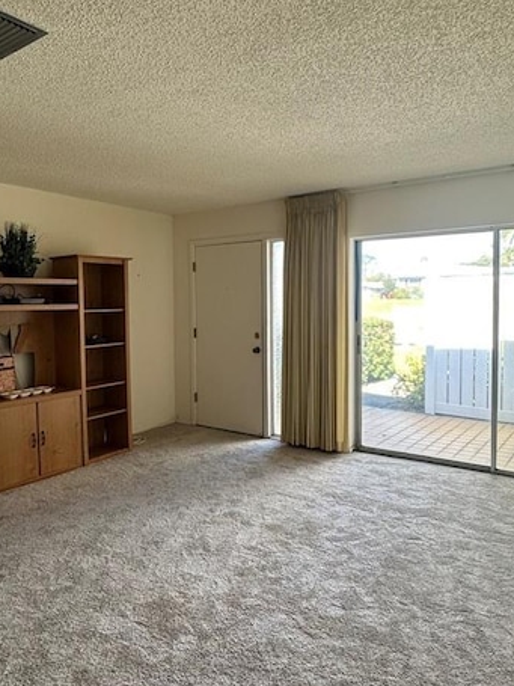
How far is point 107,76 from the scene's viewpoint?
2260mm

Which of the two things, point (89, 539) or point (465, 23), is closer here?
point (465, 23)

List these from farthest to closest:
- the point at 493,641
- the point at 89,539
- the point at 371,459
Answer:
1. the point at 371,459
2. the point at 89,539
3. the point at 493,641

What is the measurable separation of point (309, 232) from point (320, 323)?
0.86 metres

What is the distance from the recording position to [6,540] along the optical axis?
3128 millimetres

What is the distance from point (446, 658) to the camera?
6.74ft

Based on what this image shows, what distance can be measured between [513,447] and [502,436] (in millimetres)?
290

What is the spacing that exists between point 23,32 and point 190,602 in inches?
98.5

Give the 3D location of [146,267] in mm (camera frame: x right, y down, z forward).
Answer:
(-1231, -865, 5750)

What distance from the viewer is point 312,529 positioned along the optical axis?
321cm

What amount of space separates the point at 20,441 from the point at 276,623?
2.73m

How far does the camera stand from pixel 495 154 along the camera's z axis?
3.57m

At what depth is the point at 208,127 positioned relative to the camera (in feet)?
9.68

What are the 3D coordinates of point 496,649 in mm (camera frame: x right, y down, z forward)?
(966, 1223, 2098)

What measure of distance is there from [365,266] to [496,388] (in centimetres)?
160

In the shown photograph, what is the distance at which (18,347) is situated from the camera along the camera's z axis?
4.52m

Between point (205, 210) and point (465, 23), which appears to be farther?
point (205, 210)

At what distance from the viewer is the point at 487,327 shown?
4763 mm

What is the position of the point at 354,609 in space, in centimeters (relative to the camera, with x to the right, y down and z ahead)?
(45, 121, 239)

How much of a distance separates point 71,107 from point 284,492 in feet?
9.46

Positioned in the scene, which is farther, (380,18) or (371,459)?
(371,459)

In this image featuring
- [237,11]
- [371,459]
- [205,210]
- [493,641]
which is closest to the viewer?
[237,11]

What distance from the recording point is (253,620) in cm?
230
